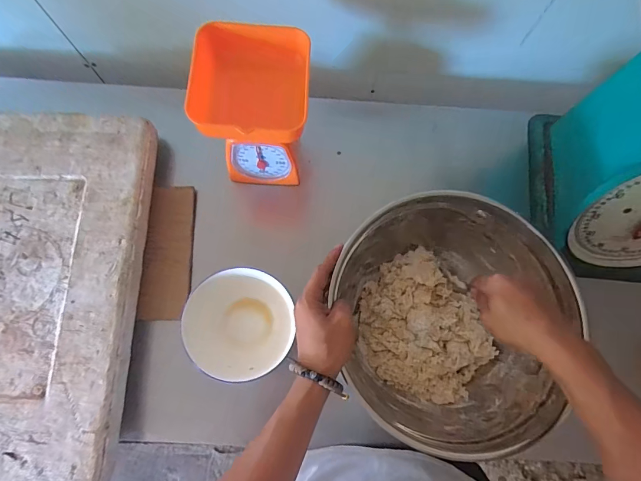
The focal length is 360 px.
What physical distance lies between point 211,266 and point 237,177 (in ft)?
0.532

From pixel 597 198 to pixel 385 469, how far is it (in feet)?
1.512

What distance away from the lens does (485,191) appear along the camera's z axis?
2.157 feet

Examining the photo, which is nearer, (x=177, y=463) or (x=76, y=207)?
(x=76, y=207)

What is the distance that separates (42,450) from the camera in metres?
0.462

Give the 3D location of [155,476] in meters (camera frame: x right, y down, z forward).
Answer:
(-0.550, 0.786, 1.185)

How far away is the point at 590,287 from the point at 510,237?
0.327 metres

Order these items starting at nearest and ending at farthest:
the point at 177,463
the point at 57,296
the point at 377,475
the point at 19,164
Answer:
1. the point at 377,475
2. the point at 57,296
3. the point at 19,164
4. the point at 177,463

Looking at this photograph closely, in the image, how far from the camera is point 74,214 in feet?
1.794

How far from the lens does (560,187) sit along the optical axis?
605 millimetres

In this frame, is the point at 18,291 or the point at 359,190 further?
the point at 359,190

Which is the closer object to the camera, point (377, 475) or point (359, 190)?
point (377, 475)

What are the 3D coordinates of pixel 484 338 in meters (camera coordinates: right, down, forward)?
(0.239, 0.143, 0.518)

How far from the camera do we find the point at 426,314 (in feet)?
1.587

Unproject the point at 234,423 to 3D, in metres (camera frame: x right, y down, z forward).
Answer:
(-0.130, 0.276, 0.537)

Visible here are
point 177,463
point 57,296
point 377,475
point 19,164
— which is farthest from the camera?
point 177,463

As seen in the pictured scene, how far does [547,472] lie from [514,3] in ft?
4.601

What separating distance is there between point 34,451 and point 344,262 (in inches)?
18.67

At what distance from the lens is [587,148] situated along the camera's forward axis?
0.545m

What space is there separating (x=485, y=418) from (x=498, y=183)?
397 millimetres

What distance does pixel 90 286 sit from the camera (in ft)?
1.687

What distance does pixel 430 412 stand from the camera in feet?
1.622

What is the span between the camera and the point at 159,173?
0.626 meters
